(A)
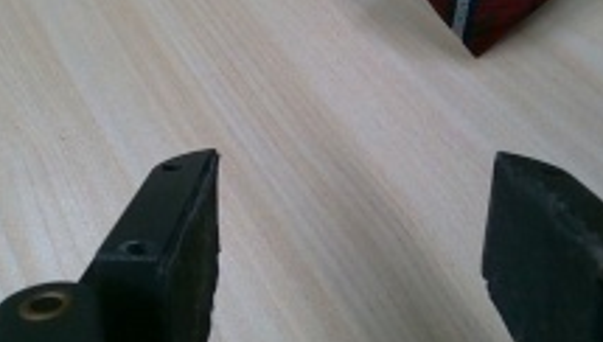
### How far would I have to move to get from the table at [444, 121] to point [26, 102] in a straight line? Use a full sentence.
Measured in 3D, the distance from the table at [444, 121] to point [26, 102] is 12.9 cm.

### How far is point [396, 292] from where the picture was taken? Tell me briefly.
The range from the camera to point [396, 292] is 15.1 cm.

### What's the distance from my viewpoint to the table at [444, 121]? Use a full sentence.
The table at [444, 121] lies at roughly 16.4 cm from the camera.

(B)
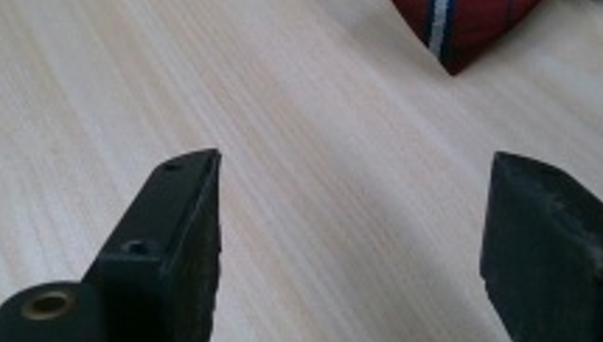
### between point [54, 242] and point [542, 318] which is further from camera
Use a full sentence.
Of point [54, 242] and point [542, 318], the more remote from the camera is point [54, 242].

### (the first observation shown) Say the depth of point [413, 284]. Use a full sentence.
The estimated depth of point [413, 284] from the camera is 15.1 cm.

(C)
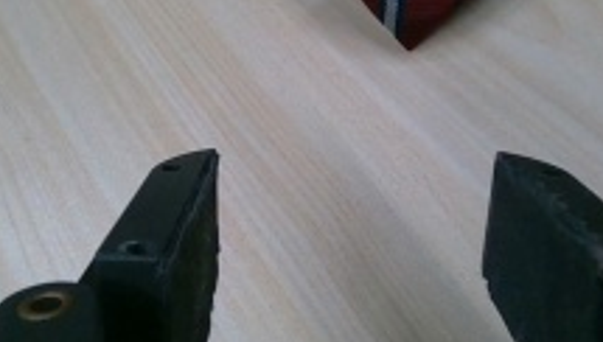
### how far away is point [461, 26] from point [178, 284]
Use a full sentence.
Measured in 3D, the distance from point [178, 284] to point [461, 26] is 13.6 cm.

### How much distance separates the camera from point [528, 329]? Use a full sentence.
Seen from the camera, point [528, 329] lies at a depth of 8.8 cm.

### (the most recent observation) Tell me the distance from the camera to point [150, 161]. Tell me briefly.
Looking through the camera, point [150, 161] is about 18.4 cm away.

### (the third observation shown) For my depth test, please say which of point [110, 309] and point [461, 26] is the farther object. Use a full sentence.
Comparing point [461, 26] and point [110, 309], the more distant object is point [461, 26].

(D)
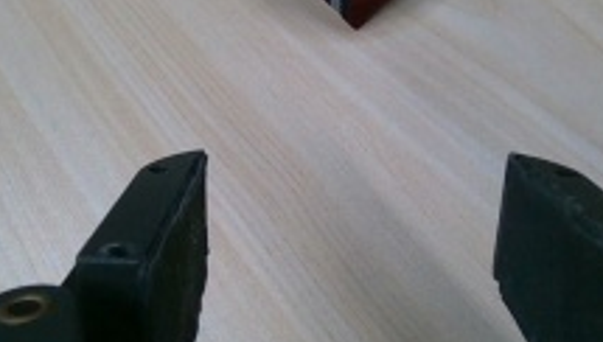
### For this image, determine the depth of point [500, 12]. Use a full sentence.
From where the picture was taken, point [500, 12] is about 18.4 cm away.

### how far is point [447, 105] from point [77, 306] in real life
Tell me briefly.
Between point [77, 306] and point [447, 105], the distance is 13.2 cm.

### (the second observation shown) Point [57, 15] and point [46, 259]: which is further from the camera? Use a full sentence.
Of point [57, 15] and point [46, 259], the one farther from the camera is point [57, 15].

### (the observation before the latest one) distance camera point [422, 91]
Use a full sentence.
Seen from the camera, point [422, 91] lies at a depth of 17.6 cm.

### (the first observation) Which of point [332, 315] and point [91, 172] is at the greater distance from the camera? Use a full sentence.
In terms of distance to the camera, between point [332, 315] and point [91, 172] the larger belongs to point [91, 172].

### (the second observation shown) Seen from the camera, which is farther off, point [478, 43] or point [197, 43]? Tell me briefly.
For point [478, 43] versus point [197, 43], the deeper object is point [197, 43].

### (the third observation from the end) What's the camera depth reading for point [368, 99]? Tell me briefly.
The distance between the lens and point [368, 99] is 17.8 cm.

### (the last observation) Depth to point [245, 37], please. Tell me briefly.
The camera depth at point [245, 37] is 19.7 cm.

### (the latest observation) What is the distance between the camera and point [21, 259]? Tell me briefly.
Point [21, 259] has a depth from the camera of 18.3 cm.

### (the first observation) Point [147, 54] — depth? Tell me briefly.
Measured from the camera, point [147, 54] is 18.9 cm away.

